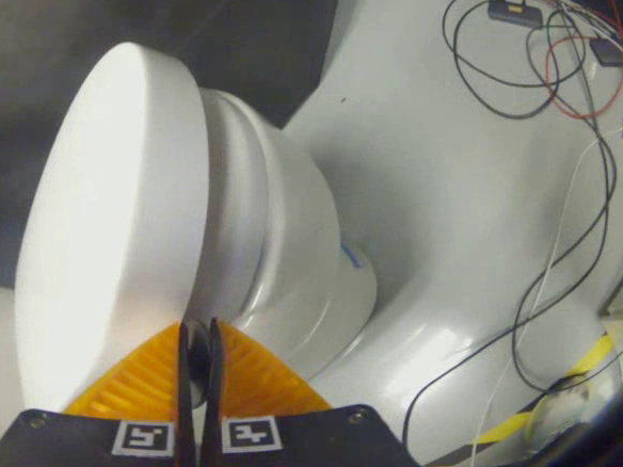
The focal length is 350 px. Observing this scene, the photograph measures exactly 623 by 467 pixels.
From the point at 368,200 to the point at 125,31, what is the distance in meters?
0.509

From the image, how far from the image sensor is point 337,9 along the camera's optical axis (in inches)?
26.48

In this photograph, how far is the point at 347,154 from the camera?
58.8 cm

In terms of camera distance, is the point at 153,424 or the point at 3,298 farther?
the point at 3,298

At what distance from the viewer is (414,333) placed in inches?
16.69

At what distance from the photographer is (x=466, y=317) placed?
39.2 centimetres

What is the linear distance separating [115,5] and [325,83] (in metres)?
0.437

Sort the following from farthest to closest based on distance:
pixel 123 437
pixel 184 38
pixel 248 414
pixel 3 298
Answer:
pixel 184 38 > pixel 3 298 > pixel 248 414 > pixel 123 437

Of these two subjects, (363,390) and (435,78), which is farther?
(435,78)

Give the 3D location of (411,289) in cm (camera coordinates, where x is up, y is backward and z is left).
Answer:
(-8.5, -45.2, -13.7)

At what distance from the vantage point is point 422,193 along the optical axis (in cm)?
48.3

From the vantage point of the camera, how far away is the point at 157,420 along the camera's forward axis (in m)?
0.075

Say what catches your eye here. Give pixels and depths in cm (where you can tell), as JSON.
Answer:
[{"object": "toilet lid", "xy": [108, 224]}, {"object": "pale floor", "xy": [445, 159], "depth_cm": 47.2}]

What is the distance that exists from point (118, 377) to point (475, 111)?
537mm

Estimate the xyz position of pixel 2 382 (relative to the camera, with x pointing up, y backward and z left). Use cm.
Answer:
(-22.8, -25.9, 33.6)

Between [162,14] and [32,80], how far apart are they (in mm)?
262

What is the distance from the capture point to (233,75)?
1.954ft

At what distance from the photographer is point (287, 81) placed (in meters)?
0.674
